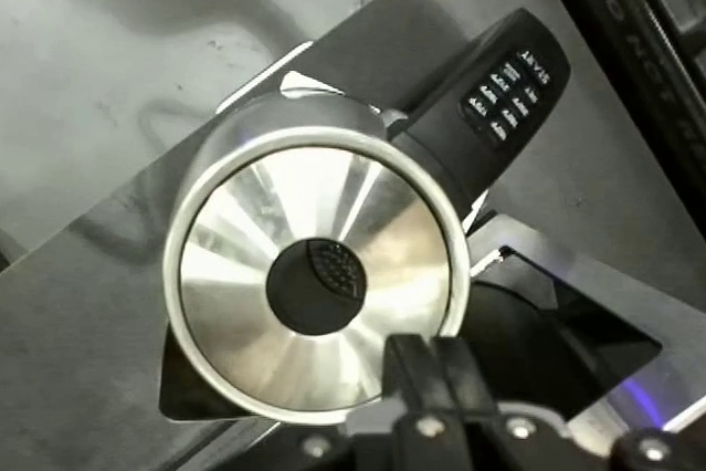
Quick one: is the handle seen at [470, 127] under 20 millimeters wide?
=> No
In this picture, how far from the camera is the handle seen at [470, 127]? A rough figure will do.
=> Roughly 305 millimeters from the viewpoint.
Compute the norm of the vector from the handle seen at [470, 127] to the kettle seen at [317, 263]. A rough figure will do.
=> About 77 millimeters.
